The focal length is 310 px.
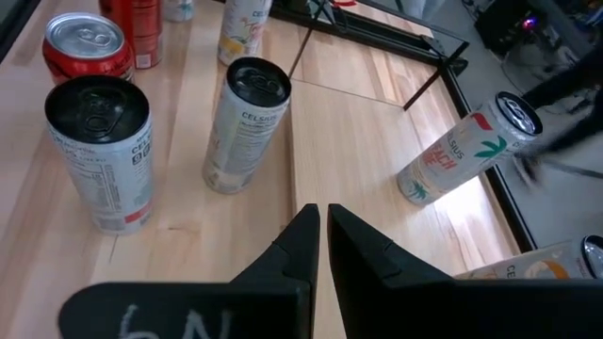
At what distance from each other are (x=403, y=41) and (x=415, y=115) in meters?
0.218

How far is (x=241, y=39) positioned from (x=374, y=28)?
365 millimetres

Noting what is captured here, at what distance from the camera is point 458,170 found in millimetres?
327

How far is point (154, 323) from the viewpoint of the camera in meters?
0.037

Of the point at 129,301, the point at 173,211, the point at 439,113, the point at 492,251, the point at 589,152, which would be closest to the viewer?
the point at 129,301

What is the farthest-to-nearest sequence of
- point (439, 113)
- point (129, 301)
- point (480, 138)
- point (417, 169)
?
point (439, 113) > point (417, 169) > point (480, 138) > point (129, 301)

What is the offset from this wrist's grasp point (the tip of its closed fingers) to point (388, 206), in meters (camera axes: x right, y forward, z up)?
(0.099, 0.266, -0.030)

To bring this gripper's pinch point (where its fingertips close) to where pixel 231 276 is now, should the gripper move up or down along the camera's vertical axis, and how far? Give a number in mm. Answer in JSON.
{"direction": "down", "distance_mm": 92}

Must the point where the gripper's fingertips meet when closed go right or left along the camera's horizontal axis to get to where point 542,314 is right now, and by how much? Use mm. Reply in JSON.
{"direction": "right", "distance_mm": 18}

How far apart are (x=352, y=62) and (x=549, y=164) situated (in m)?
2.499

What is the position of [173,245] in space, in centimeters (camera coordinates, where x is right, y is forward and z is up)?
(-12.6, 30.5, -7.8)

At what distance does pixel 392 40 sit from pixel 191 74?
45.6cm

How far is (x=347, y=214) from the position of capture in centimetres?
9.5

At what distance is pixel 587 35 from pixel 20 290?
12.391ft

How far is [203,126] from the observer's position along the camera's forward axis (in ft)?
1.284

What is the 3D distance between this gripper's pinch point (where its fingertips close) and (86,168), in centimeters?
16.4

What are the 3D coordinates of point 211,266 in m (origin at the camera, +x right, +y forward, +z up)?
(-0.089, 0.308, -0.100)

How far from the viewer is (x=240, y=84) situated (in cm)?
24.0

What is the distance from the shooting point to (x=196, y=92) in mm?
415

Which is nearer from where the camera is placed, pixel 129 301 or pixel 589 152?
pixel 129 301

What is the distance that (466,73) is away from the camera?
8.474 ft

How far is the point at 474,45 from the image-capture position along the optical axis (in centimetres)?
297.2

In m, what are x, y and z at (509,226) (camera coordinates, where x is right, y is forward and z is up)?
(0.351, 0.507, -0.099)

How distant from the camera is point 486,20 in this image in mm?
3129

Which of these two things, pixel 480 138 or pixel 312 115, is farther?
pixel 312 115

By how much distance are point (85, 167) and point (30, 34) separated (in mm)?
309
